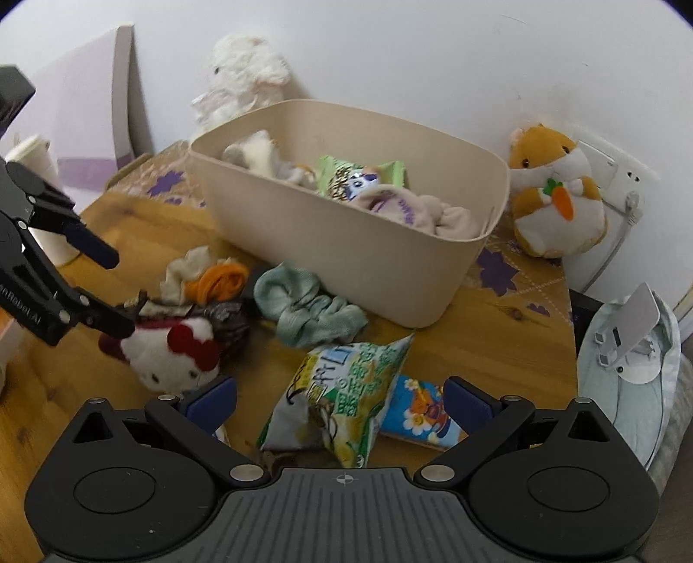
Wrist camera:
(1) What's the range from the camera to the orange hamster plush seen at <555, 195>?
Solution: Looking through the camera, the orange hamster plush seen at <555, 195> is about 29.4cm away.
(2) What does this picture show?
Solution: A black robot gripper faces a wooden table holding a beige bin, plush toys, scrunchies and snack packets, with another robot arm at the left.
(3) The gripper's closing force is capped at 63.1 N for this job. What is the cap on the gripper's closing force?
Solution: 63.1 N
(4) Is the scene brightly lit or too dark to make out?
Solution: Lit well enough to see clearly
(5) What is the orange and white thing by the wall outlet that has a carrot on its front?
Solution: A plush toy
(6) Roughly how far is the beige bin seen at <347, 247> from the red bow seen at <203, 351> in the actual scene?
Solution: Taking depth into account, the beige bin seen at <347, 247> and the red bow seen at <203, 351> are 12.7cm apart.
